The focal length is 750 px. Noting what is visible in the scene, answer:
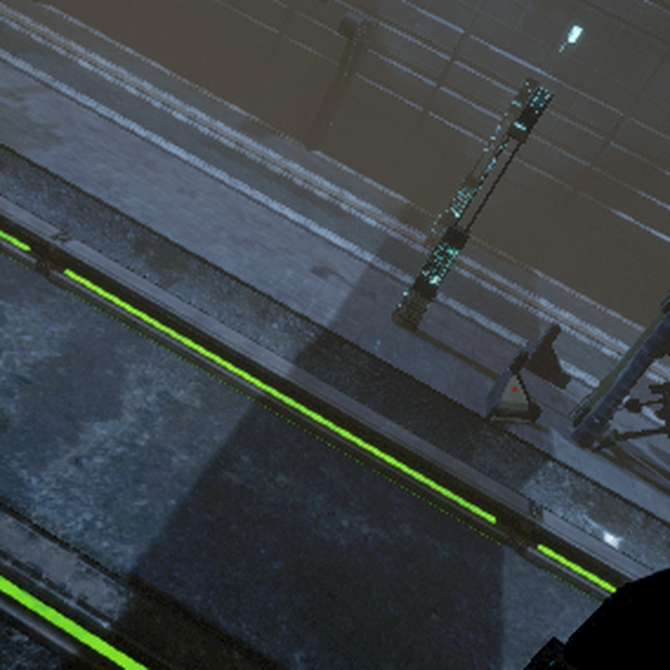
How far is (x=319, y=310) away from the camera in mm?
15850

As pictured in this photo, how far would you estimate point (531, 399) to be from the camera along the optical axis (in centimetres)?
1726

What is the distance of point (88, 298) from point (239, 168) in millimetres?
9360

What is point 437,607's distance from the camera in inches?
448

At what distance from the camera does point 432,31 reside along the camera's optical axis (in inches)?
1047

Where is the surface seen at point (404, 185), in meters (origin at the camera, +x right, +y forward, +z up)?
(2.47, 28.75, 5.59)

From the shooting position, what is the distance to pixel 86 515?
9440 mm

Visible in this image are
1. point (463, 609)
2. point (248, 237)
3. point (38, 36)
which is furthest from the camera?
point (38, 36)

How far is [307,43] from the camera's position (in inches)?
1085

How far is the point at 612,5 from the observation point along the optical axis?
25.4 meters

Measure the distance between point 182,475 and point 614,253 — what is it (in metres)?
21.5

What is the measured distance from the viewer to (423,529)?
42.4 feet

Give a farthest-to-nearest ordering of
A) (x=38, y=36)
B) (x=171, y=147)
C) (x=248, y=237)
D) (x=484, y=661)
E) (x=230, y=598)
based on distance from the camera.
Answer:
(x=38, y=36), (x=171, y=147), (x=248, y=237), (x=484, y=661), (x=230, y=598)

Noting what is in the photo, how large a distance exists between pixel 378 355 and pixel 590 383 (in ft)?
24.8

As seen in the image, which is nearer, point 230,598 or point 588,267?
point 230,598

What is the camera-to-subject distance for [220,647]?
7872 millimetres

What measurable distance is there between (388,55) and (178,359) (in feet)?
58.4

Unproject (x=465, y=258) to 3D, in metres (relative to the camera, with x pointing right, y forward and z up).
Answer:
(4.16, 25.30, 2.49)

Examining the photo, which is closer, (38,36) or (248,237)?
(248,237)

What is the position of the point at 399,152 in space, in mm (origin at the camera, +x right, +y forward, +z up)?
(2263, 28375, 6742)

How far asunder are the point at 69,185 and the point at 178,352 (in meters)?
4.64

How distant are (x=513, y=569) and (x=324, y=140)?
19249 millimetres

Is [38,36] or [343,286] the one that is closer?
[343,286]
